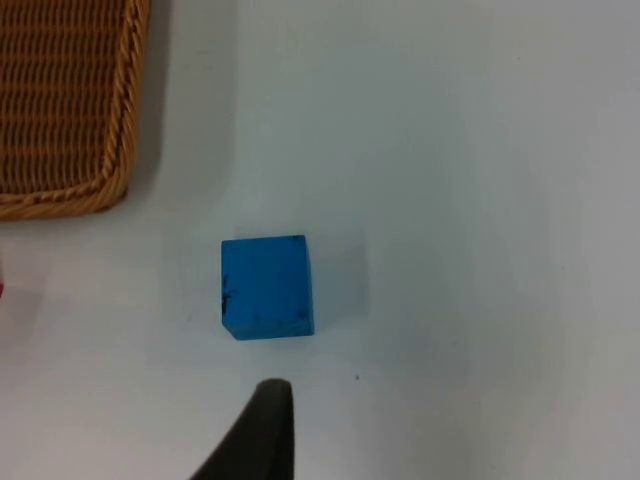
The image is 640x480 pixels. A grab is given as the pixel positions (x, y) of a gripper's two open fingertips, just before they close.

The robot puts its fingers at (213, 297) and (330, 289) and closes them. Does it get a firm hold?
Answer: Yes

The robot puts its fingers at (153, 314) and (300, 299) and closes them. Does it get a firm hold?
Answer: No

